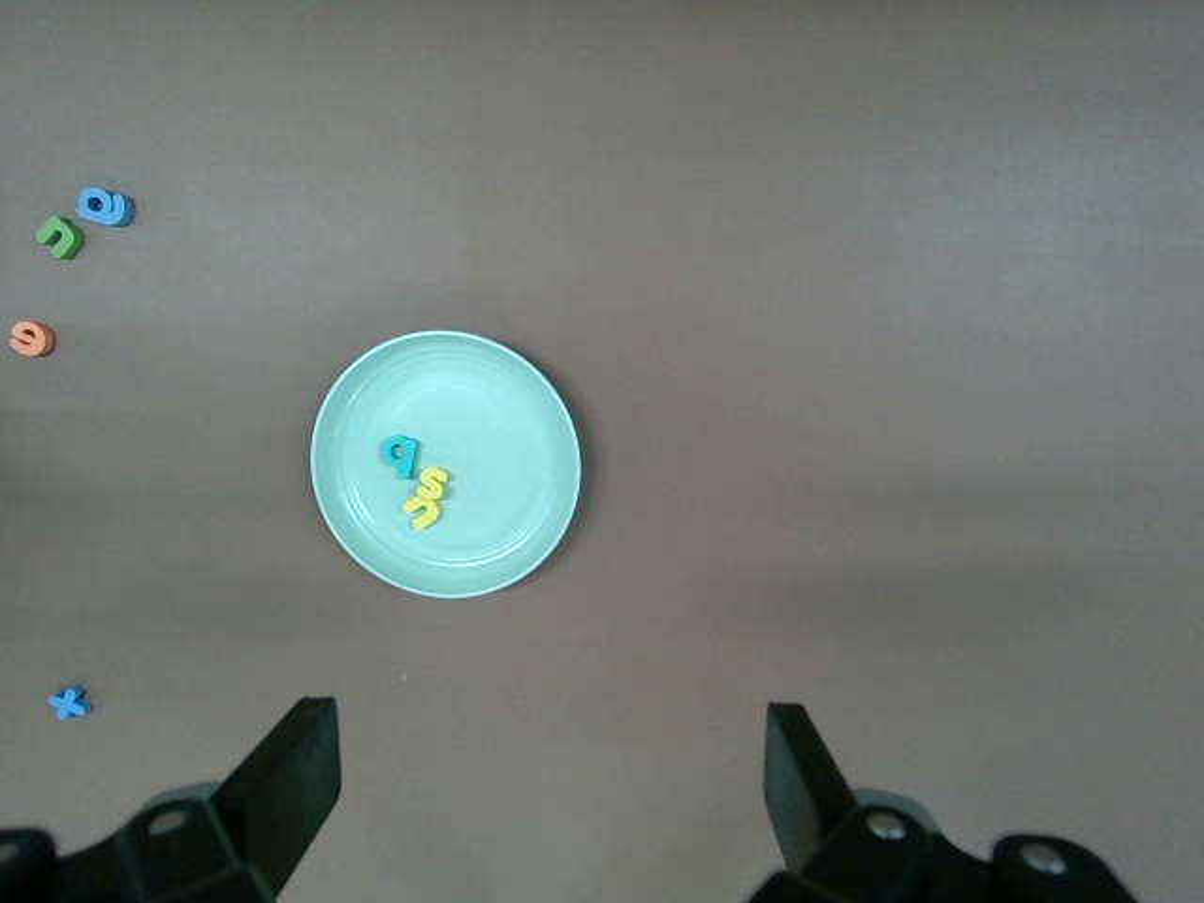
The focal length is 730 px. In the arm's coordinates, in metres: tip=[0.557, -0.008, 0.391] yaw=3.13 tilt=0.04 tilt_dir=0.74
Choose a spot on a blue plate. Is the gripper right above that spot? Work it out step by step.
Blue plate: at (482, 412)
Where the gripper would land: (604, 457)
Gap right in the picture ≈ -0.089 m
Gap up in the picture ≈ 0.036 m
Picture right, in the arm's axes = (cos(yaw), sin(yaw)) = (cos(3.13), sin(3.13)) = (-1.000, 0.012)
Picture up, in the arm's axes = (-sin(yaw), cos(yaw)) = (-0.012, -1.000)
Move = gap right × picture right + gap up × picture up = -0.089 × (-1.000, 0.012) + 0.036 × (-0.012, -1.000) = (0.089, -0.037) m
New position = tip + move = (0.557, -0.008) + (0.089, -0.037) = (0.646, -0.045) m
Distance to move = √(0.089² + (-0.037)²) = 0.096 m
Lined up (within 0.02 m)? 0.096 ≥ 0.02, so no
